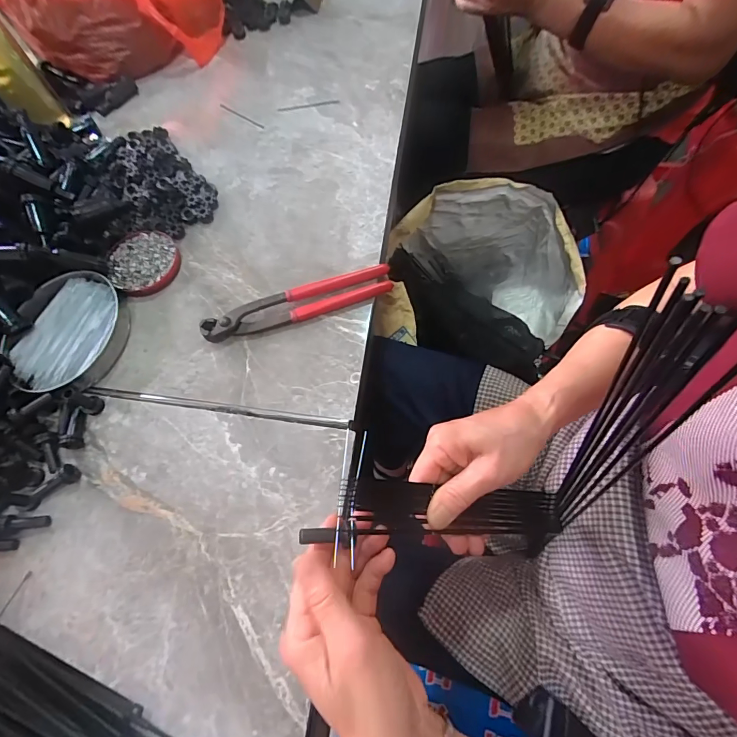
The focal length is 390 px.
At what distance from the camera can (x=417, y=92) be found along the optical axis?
2.479ft

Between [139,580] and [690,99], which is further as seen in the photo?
[690,99]

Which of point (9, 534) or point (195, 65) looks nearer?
point (9, 534)

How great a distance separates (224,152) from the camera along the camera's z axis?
521mm

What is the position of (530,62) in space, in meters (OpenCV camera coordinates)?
(0.298, -0.564, 0.754)

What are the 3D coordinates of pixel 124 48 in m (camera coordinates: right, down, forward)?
(-0.340, -0.445, 0.554)

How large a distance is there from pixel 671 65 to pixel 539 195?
0.672 feet

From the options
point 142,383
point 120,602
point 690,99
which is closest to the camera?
point 120,602

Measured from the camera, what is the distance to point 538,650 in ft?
1.293

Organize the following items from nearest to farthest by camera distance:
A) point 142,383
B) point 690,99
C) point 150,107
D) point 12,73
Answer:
point 142,383, point 12,73, point 150,107, point 690,99

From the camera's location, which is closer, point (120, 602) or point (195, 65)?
point (120, 602)

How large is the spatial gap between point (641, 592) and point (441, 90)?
2.807ft

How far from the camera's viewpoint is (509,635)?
0.405 meters

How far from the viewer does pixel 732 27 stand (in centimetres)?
49.5

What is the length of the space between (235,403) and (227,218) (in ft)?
0.778

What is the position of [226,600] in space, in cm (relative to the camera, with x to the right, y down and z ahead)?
(-11.5, 18.8, 31.1)

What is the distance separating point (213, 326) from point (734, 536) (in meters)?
0.443

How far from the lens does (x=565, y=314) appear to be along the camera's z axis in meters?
0.607

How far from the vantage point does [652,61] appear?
53.5 centimetres

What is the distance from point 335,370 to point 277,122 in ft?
1.231

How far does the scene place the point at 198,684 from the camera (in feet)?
0.945

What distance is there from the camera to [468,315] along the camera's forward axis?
0.613 m

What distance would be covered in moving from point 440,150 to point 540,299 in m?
0.380
